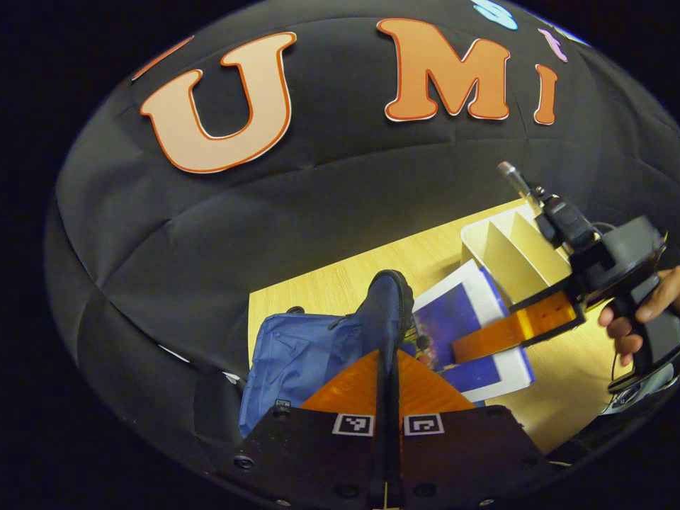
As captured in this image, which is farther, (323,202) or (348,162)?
(323,202)

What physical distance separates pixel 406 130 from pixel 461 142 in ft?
0.548

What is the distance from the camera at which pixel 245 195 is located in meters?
0.454

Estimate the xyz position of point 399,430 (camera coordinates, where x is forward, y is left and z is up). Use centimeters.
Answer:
(5.6, -1.8, -7.2)

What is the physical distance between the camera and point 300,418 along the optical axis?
6.3cm

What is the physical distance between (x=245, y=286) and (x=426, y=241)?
572mm

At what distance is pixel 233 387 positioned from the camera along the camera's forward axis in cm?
64.8

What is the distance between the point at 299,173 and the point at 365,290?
36.1cm

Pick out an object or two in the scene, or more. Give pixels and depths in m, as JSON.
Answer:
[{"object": "white bookshelf", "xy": [508, 248], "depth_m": 0.351}, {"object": "blue schoolbag", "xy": [293, 353], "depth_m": 0.358}, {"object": "wooden table", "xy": [325, 282], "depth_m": 0.638}]

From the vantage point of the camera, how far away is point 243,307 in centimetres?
66.6

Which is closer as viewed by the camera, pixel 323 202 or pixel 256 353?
pixel 256 353

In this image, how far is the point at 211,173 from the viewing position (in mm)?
393

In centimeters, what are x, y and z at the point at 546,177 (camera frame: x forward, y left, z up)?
(59.7, -83.9, 39.2)

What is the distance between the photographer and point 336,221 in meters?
0.565

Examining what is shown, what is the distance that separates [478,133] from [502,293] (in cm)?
46.7

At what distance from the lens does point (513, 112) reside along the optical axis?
375 mm

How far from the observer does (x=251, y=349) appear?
20.89 inches

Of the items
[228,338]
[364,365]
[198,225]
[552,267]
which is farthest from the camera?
[228,338]
